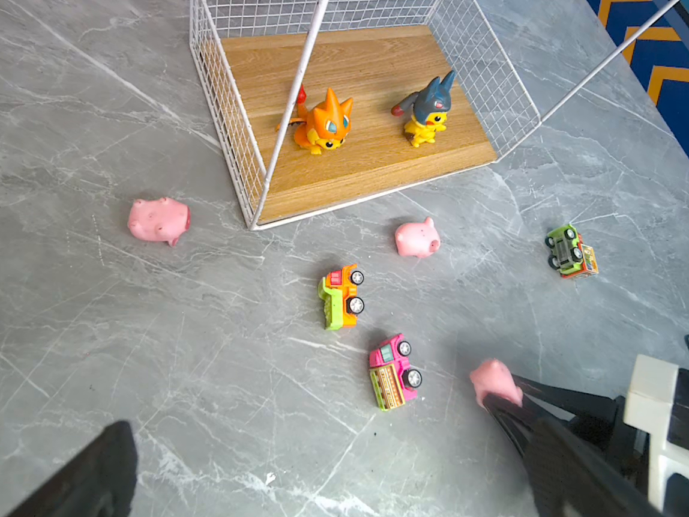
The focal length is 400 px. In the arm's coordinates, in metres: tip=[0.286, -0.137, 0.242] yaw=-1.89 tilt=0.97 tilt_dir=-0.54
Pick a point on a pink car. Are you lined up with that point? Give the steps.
Pink car: pixel (395, 380)
Spot straight below the gripper: (233, 438)
Error right in the picture ≈ 0.117 m
Error up in the picture ≈ 0.035 m
Picture right, in the arm's axes = (cos(yaw), sin(yaw)) = (cos(-1.89), sin(-1.89)) = (-0.314, -0.949)
Picture up, in the arm's axes = (-sin(yaw), cos(yaw)) = (0.949, -0.314)
Move = error right × picture right + error up × picture up = 0.117 × (-0.314, -0.949) + 0.035 × (0.949, -0.314) = (-0.004, -0.122) m
Goal = tip + move = (0.286, -0.137) + (-0.004, -0.122) = (0.282, -0.259) m
Length of the move = √((-0.004)² + (-0.122)²) = 0.122 m
Lined up (within 0.02 m)? 0.122 ≥ 0.02, so no
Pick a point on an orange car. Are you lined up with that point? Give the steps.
Orange car: pixel (339, 283)
Spot straight below the gripper: (233, 438)
Error right in the picture ≈ 0.072 m
Error up in the picture ≈ 0.105 m
Picture right, in the arm's axes = (cos(yaw), sin(yaw)) = (cos(-1.89), sin(-1.89)) = (-0.314, -0.949)
Picture up, in the arm's axes = (-sin(yaw), cos(yaw)) = (0.949, -0.314)
Move = error right × picture right + error up × picture up = 0.072 × (-0.314, -0.949) + 0.105 × (0.949, -0.314) = (0.077, -0.101) m
Goal = tip + move = (0.286, -0.137) + (0.077, -0.101) = (0.363, -0.238) m
Length of the move = √(0.077² + (-0.101)²) = 0.127 m
Lined up (within 0.02 m)? 0.127 ≥ 0.02, so no
